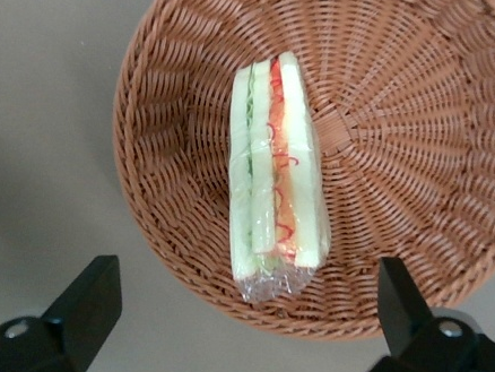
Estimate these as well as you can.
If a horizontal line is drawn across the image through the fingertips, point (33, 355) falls below it.
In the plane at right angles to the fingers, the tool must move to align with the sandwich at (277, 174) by 0.3 in to the right and 0.3 in up.
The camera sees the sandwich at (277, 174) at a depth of 10.0 in.
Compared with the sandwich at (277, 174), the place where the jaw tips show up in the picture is lower.
